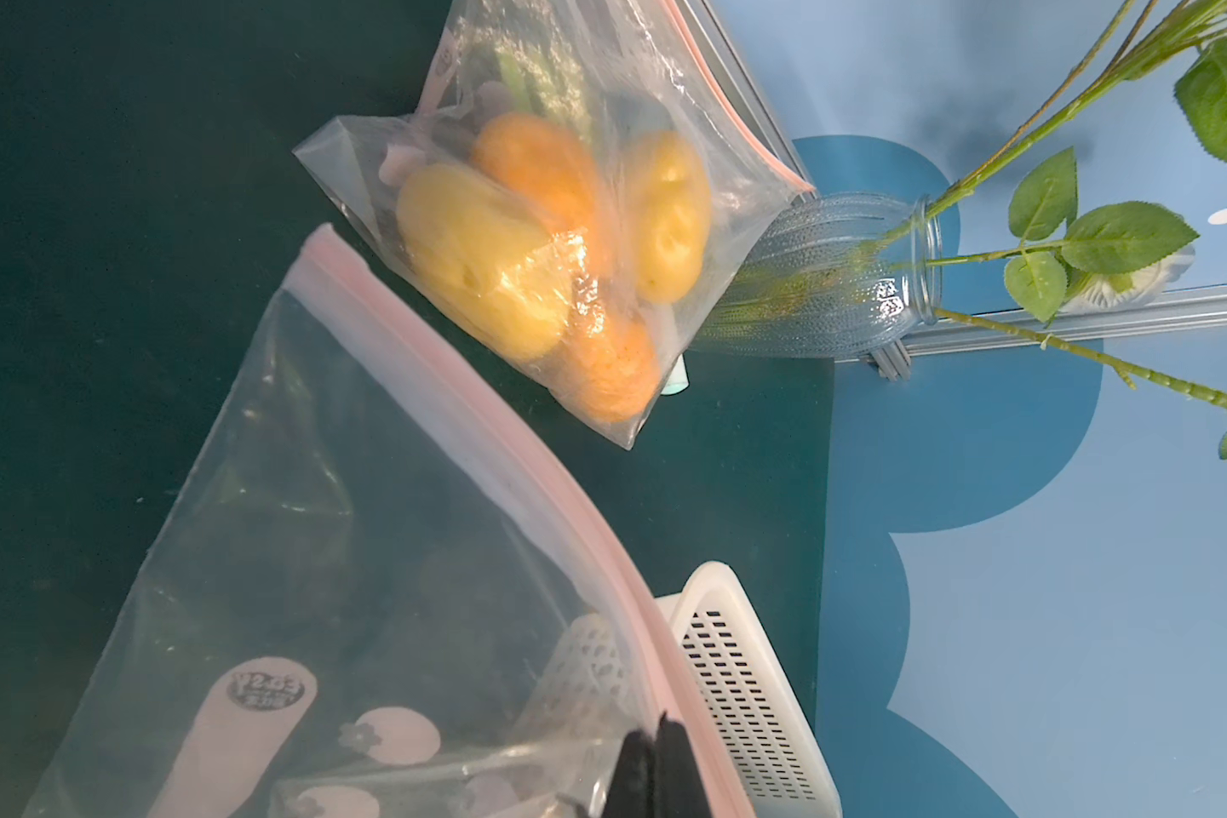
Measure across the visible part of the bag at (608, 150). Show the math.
True span ≈ 19.0 cm
Edge pixels: (443, 35), (749, 248)
Span in pixels = √((749 - 443)² + (248 - 35)²) = 373 px
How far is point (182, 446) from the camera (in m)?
0.196
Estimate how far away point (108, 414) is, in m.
0.181
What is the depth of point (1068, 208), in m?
0.345
